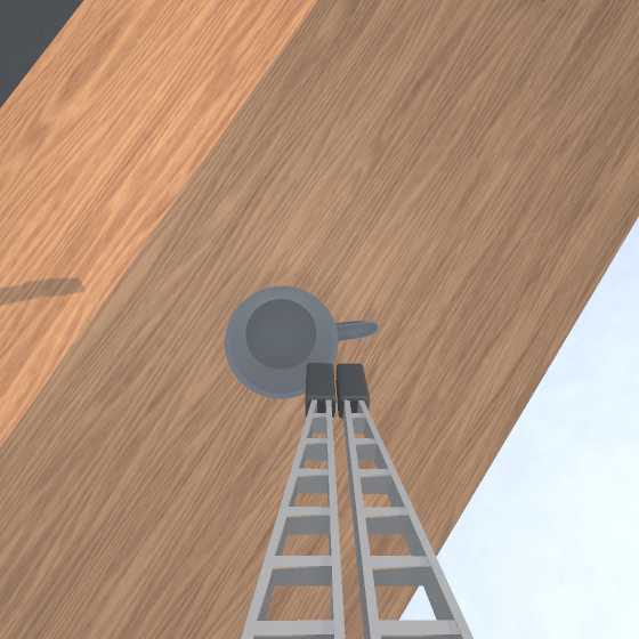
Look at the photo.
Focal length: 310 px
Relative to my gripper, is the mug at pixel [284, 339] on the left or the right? Left
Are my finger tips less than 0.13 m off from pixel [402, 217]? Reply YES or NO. NO
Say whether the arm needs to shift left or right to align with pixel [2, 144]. Left
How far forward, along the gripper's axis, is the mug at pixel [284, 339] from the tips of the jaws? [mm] 136 mm
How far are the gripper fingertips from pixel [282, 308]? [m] 0.159 m
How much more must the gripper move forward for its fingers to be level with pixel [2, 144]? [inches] 7.3 in
